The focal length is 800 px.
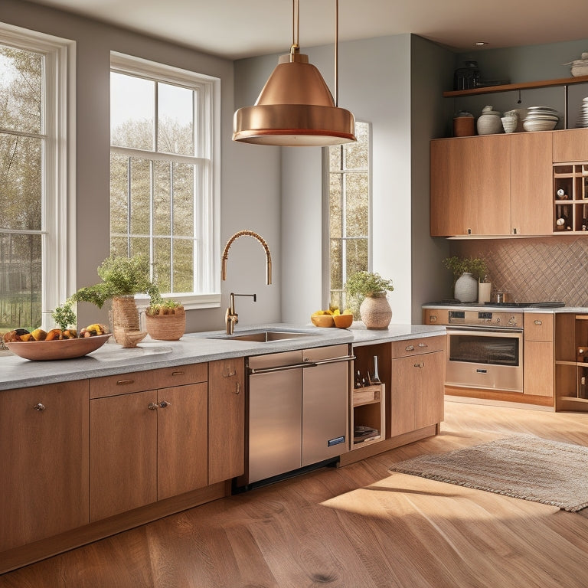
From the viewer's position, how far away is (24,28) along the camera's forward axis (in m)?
5.25

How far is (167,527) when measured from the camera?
3684mm

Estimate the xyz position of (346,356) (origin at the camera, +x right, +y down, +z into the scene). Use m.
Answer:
(0.31, 0.37, 4.76)

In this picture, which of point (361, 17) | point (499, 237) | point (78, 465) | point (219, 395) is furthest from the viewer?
point (499, 237)

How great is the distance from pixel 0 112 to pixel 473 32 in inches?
150

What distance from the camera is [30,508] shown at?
10.2ft

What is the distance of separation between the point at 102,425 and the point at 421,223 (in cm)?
421

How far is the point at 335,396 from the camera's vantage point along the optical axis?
4688 millimetres

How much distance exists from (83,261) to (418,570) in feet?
11.1

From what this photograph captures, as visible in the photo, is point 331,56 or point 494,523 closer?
point 494,523

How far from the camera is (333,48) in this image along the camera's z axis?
6.77 m

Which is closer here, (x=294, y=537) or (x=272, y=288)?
(x=294, y=537)

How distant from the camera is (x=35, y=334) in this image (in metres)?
3.52

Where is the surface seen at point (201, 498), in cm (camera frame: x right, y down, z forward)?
(-47, 104, 405)

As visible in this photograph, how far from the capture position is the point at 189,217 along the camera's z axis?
6676 mm

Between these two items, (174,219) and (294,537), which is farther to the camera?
(174,219)

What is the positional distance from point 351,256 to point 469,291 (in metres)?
1.11

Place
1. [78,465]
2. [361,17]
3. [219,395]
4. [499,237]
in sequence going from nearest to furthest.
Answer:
[78,465]
[219,395]
[361,17]
[499,237]

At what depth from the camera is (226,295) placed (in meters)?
6.85

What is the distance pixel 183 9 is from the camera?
5664mm

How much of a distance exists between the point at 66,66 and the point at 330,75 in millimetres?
2343

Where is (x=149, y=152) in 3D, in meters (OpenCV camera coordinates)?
(-1.13, -1.10, 6.23)

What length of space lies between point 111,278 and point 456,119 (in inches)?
166
